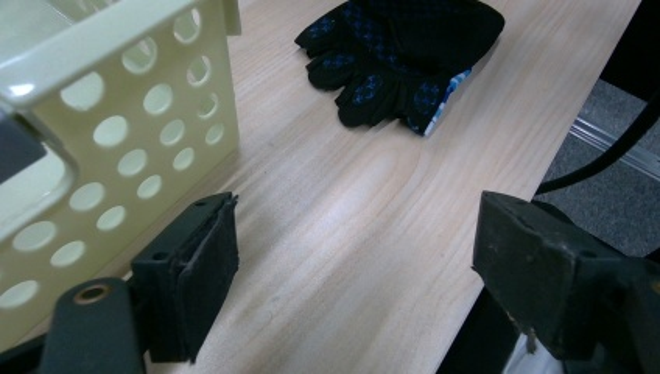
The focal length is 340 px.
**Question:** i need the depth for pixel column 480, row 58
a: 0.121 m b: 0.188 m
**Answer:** b

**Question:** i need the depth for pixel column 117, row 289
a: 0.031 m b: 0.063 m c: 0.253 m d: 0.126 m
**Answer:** b

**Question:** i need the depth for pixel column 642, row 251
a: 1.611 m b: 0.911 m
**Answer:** b

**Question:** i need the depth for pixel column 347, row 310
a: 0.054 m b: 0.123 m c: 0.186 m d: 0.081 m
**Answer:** b

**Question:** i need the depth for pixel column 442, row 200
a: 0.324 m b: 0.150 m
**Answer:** b

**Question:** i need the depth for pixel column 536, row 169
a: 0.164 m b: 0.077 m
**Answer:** a

